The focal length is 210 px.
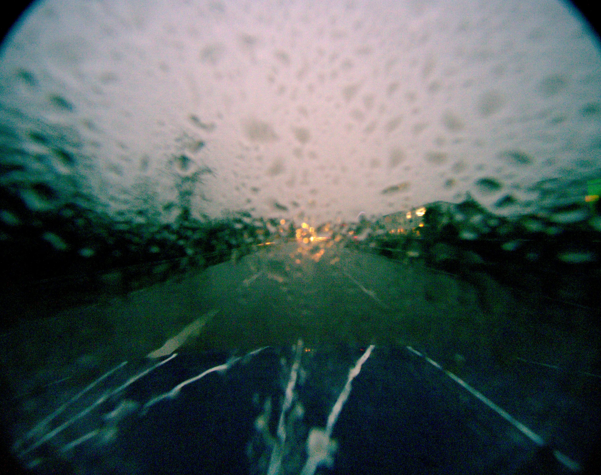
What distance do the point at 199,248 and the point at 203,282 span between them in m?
16.4

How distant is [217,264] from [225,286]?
326 inches

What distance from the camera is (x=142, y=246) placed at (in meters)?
15.0

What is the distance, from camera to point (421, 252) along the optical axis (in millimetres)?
11529

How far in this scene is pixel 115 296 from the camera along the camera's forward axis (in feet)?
22.8

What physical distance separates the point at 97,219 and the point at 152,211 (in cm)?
5121

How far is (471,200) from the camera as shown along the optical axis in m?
61.8

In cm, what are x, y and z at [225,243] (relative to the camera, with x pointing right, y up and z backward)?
(-1087, -47, -3018)

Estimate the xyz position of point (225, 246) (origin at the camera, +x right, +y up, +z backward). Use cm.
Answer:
(-1062, -94, -2946)

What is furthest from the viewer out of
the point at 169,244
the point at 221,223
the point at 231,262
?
the point at 221,223

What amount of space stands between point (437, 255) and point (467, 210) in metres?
68.0

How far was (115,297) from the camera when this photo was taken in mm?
6942

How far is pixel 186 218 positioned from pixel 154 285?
20.2 meters

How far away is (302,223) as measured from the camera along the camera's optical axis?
12.9 ft

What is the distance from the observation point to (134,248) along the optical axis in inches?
579

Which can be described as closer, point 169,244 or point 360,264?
point 360,264

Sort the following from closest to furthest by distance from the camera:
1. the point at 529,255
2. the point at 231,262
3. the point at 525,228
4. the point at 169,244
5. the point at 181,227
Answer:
the point at 529,255 → the point at 231,262 → the point at 169,244 → the point at 525,228 → the point at 181,227

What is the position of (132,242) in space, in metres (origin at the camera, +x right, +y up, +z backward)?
(-12.05, -0.20, -15.06)

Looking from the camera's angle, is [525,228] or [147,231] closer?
[525,228]

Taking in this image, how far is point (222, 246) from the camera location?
28.6 m

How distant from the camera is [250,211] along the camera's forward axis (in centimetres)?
6437

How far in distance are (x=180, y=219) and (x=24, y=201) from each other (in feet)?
68.8

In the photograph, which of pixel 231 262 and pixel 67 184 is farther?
pixel 67 184
